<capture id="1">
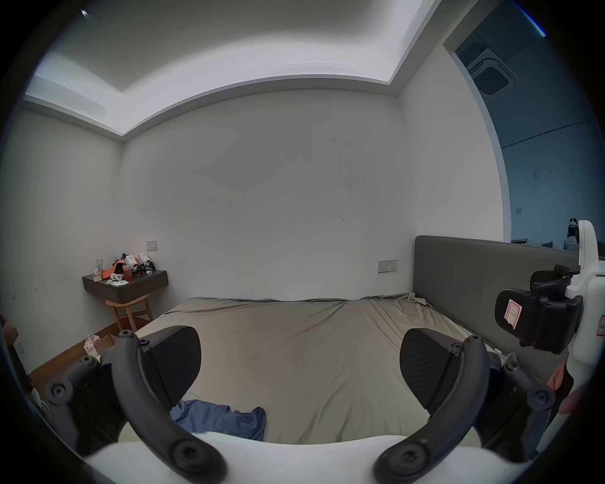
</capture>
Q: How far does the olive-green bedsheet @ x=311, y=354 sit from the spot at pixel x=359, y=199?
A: 1.12 metres
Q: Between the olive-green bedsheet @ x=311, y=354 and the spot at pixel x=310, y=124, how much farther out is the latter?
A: 0.54 metres
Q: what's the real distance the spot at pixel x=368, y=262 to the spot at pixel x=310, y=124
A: 1.22 metres
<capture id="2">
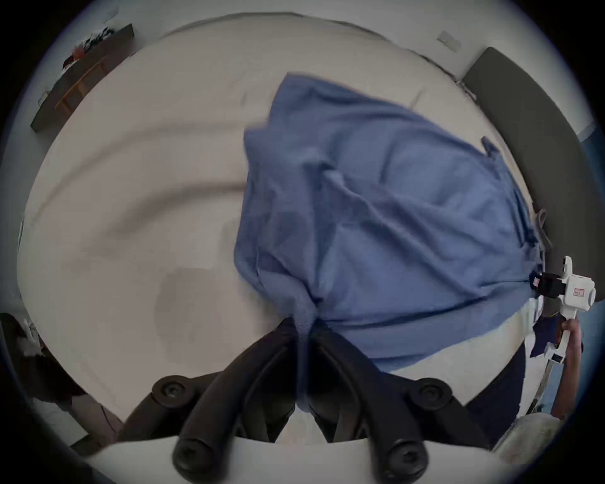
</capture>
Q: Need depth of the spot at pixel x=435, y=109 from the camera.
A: 0.23 metres
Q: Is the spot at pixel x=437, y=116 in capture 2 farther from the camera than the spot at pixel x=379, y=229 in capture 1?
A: no
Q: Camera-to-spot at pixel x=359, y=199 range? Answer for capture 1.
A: 1.33 metres
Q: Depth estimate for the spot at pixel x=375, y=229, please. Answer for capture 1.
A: 1.34 metres
